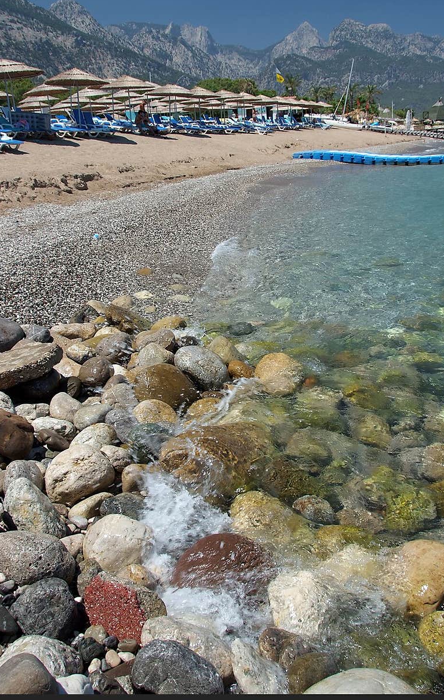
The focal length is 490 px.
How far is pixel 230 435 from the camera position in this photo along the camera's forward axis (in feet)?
17.6

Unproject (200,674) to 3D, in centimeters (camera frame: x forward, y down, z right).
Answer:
(278, 180, -12)

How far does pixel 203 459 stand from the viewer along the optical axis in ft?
16.6

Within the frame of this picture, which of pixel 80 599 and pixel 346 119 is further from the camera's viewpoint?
pixel 346 119

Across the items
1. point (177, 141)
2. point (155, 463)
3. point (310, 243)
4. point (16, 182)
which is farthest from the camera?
point (177, 141)

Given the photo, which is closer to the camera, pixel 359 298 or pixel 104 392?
pixel 104 392

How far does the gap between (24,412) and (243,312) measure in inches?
187

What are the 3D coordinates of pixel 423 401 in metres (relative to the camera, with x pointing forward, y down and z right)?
(6.28, 0.65, 2.60)

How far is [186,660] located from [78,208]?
50.7 feet

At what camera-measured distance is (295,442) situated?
5546mm

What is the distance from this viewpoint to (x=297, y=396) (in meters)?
6.42

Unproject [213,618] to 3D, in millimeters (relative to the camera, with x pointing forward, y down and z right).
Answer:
(3517, 1887, -61)

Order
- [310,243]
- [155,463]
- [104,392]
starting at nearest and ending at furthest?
1. [155,463]
2. [104,392]
3. [310,243]

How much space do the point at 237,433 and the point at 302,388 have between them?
1.53 m

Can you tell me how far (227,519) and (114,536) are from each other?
3.60 feet

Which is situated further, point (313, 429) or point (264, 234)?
point (264, 234)

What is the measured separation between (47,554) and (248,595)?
1.48 meters

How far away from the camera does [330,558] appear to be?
13.2 feet

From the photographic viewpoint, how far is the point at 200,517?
456cm

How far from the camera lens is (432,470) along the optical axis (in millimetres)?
5053

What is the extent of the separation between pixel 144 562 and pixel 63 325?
16.1ft

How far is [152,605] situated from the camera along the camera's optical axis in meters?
3.37

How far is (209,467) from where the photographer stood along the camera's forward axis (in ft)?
16.4
